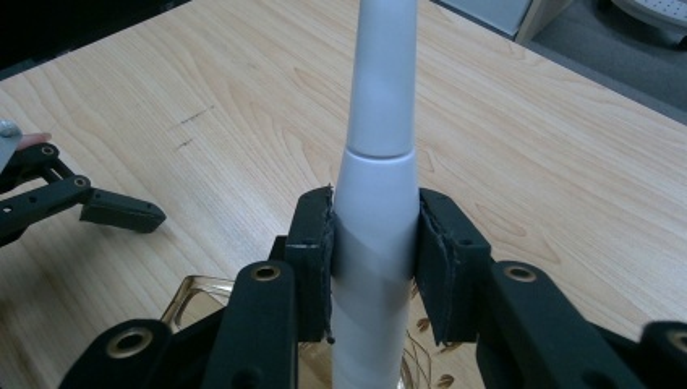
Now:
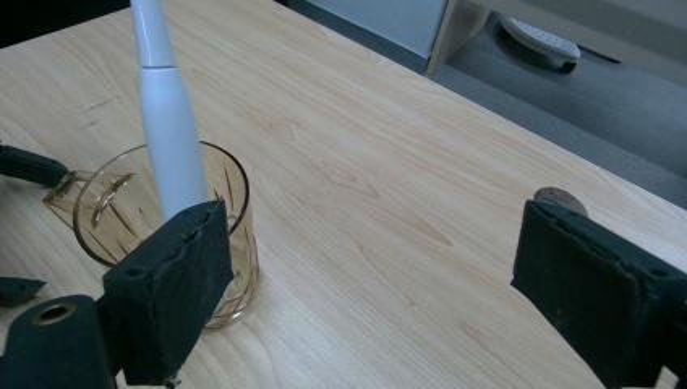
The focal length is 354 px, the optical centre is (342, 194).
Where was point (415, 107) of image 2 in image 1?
[585, 124]
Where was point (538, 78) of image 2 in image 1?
[648, 57]
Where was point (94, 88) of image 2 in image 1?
[185, 95]
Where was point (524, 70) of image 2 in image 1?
[629, 48]
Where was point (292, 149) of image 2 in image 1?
[433, 185]
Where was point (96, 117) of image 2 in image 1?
[189, 134]
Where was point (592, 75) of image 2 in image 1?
out of view
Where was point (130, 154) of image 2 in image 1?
hidden
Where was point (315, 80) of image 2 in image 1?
[447, 84]
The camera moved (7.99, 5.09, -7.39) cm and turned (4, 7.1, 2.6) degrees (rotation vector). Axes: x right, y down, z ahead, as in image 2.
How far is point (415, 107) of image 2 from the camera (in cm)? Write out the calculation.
Same point in image 1: (585, 124)
Lens distortion: small
Without the rotation = (585, 124) rotated by (-4, -7.1, -2.6) degrees = (520, 144)
Disparity in x = 520 - 415 = 105 px
Pixels from centre = 520 - 342 = 178 px
Depth = (focal length · move right - pixels from centre · move ahead) / disparity = (354 · 7.99 - 178 · (-7.39)) / 105 = (2828.46 - (-1315.42)) / 105 = 4143.88 / 105 = 39.5 cm
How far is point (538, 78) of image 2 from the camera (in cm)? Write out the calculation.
Same point in image 1: (648, 57)
Lens distortion: small
Without the rotation = (648, 57) rotated by (-4, -7.1, -2.6) degrees = (567, 84)
Disparity in x = 567 - 538 = 29 px
Pixels from centre = 567 - 342 = 225 px
Depth = (focal length · move right - pixels from centre · move ahead) / disparity = (354 · 7.99 - 225 · (-7.39)) / 29 = (2828.46 - (-1662.75)) / 29 = 4491.21 / 29 = 154.9 cm
